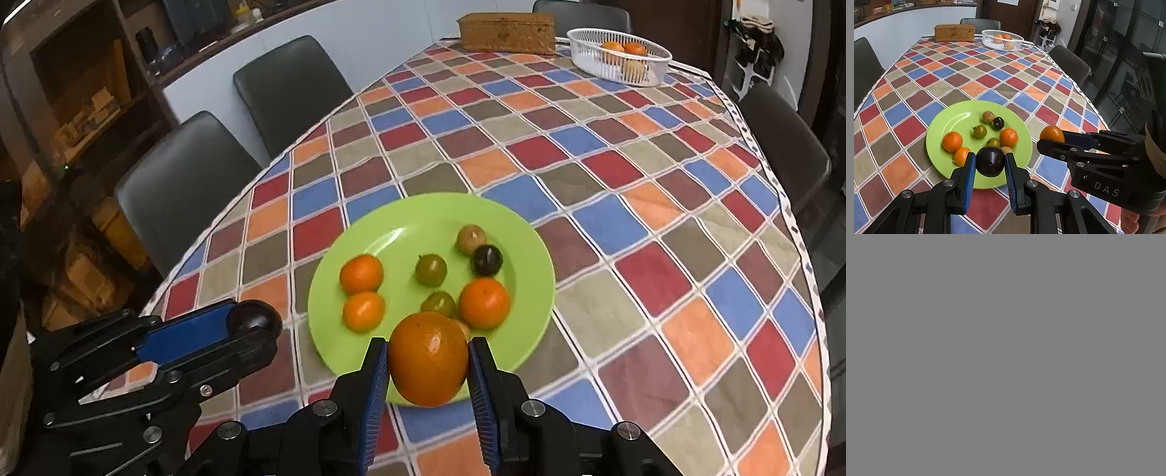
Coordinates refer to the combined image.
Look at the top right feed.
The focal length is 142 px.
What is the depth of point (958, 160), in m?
0.24
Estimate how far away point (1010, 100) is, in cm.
41.6
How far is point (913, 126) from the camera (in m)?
0.30
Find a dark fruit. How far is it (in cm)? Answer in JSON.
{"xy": [990, 161], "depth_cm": 11.0}
